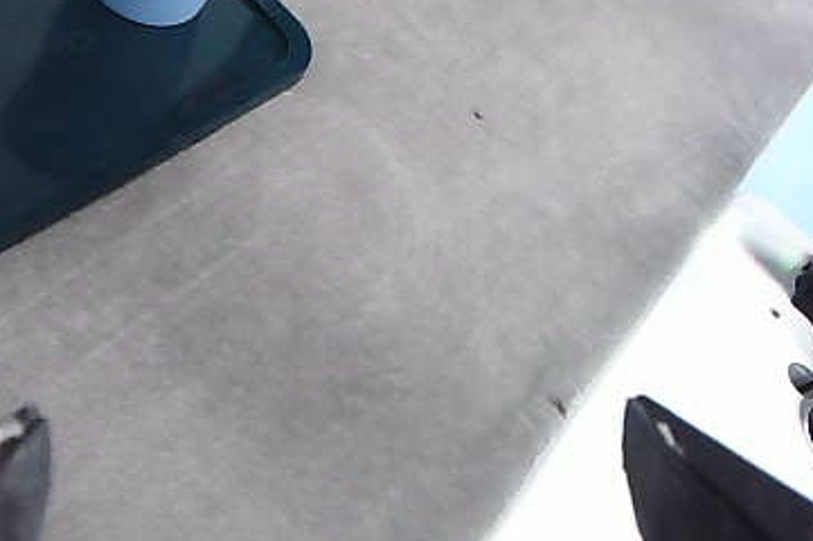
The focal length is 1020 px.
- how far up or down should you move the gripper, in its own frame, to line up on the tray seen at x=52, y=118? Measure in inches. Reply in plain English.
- The up/down offset of the tray seen at x=52, y=118 from the tool axis, in the gripper frame, is 1.8 in down.
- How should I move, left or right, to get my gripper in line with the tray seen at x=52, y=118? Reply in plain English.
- Measured against the claw, the tray seen at x=52, y=118 lies left.
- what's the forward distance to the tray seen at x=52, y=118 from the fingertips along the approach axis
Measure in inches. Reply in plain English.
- The gripper's remaining advance to be level with the tray seen at x=52, y=118 is 11.2 in.
